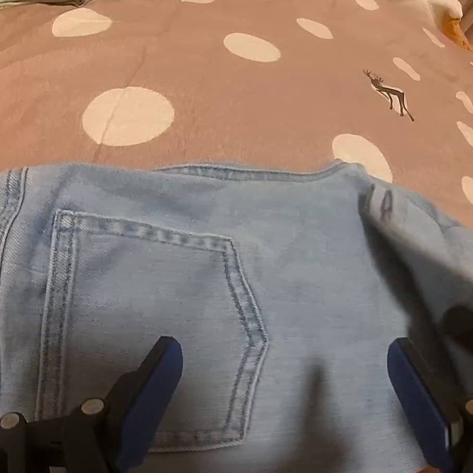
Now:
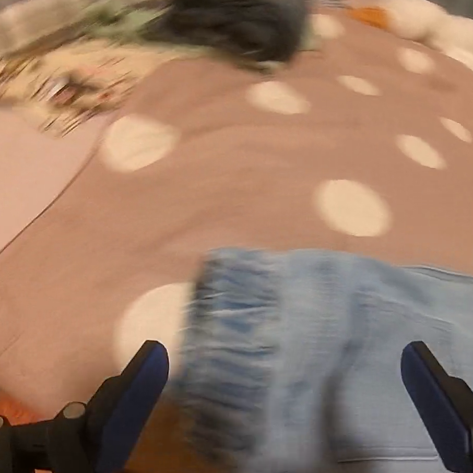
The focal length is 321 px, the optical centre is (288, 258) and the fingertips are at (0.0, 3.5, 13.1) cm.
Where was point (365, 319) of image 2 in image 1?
[64, 249]
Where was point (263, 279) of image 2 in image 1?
out of view
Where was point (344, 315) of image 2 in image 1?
[25, 247]
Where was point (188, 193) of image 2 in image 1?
out of view
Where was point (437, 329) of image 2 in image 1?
[205, 251]
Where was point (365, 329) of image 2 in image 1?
[63, 263]
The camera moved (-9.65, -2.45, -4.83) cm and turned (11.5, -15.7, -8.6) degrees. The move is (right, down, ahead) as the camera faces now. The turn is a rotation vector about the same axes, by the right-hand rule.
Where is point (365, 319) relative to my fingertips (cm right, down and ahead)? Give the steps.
In image 1: (64, 249)
Lens distortion: too large to triangulate
Estimated depth ≈ 17.0 cm
Right of the camera = (x - centre x) · depth / focal length = (365 - 288) · 17.0 / 321 = 4.1 cm
Down from the camera = (y - centre y) · depth / focal length = (319 - 258) · 17.0 / 321 = 3.2 cm
From the fingertips = (right, down, depth) - fingertips = (4.1, 3.2, 17.0) - (0.0, 3.5, 13.1) = (4.1, -0.3, 3.9) cm
Would closing now pinch that exact spot? no
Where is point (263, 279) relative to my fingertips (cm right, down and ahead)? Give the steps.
In image 1: out of view, so can't triangulate
Estimated depth ≈ 15.8 cm
Right of the camera = (x - centre x) · depth / focal length = (263 - 288) · 15.8 / 321 = -1.2 cm
Down from the camera = (y - centre y) · depth / focal length = (279 - 258) · 15.8 / 321 = 1.0 cm
From the fingertips = (right, down, depth) - fingertips = (-1.2, 1.0, 15.8) - (0.0, 3.5, 13.1) = (-1.2, -2.5, 2.7) cm
Would closing now pinch that exact spot? no
